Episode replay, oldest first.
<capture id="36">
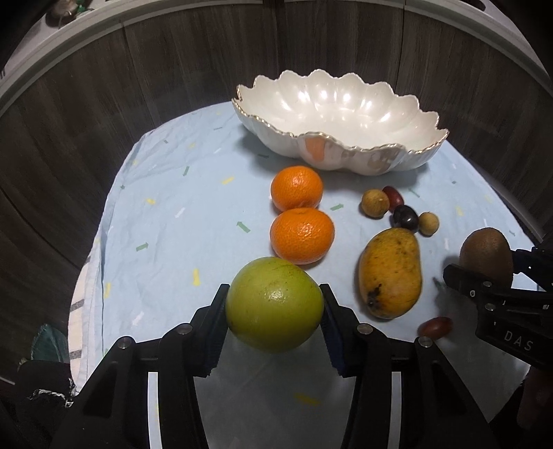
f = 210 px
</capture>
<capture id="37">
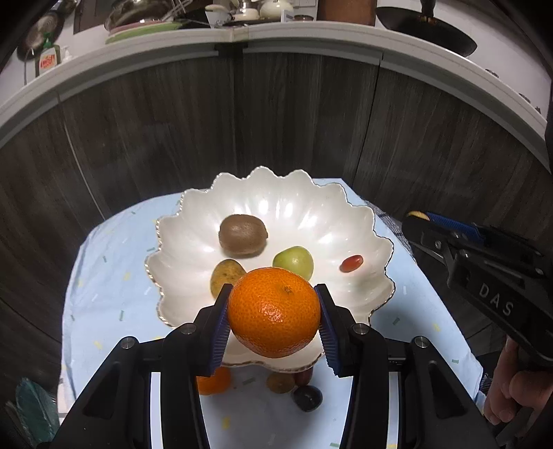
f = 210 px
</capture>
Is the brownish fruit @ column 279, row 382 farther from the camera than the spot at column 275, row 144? no
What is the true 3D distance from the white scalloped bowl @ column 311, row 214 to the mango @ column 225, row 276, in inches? 6.5 in
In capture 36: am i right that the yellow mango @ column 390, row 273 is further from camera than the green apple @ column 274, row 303 yes
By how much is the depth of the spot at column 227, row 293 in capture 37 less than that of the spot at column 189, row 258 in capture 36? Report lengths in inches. 2.5 in
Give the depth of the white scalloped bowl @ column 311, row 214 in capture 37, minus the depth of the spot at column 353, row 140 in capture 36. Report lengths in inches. 2.7 in
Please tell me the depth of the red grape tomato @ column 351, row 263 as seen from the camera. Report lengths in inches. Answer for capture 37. 10.1 in
